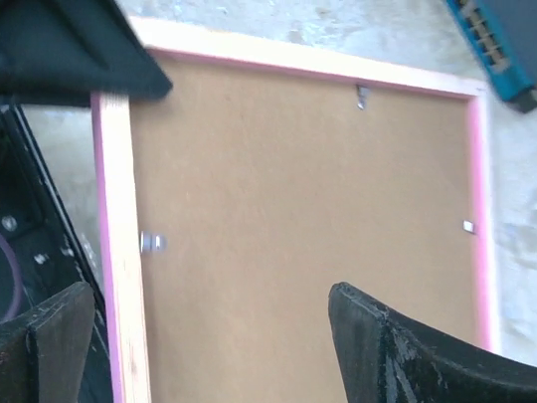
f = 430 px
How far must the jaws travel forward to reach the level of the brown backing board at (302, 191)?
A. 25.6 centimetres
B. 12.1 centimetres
B. 12.1 centimetres
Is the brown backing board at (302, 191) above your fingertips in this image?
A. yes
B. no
A. yes
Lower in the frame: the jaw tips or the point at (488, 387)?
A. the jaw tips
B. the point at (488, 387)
B. the point at (488, 387)
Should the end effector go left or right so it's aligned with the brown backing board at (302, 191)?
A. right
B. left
A. right
